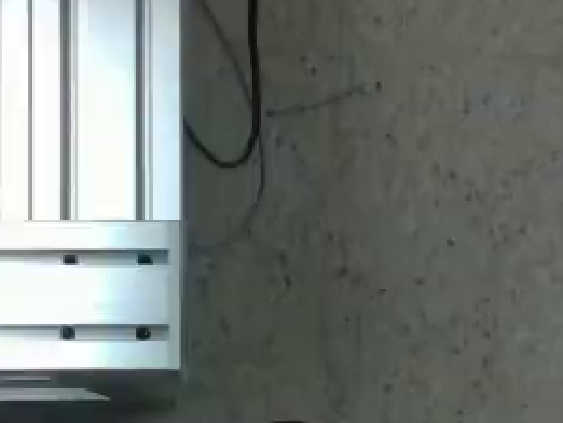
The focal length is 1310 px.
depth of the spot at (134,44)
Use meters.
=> about 0.539 meters
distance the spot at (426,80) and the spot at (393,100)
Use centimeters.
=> about 3.8 centimeters
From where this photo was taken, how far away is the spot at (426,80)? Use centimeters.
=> about 133.7 centimeters
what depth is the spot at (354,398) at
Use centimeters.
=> about 128.4 centimeters
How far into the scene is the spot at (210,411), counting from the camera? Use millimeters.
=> about 1274 millimeters
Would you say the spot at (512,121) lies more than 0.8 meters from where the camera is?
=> yes
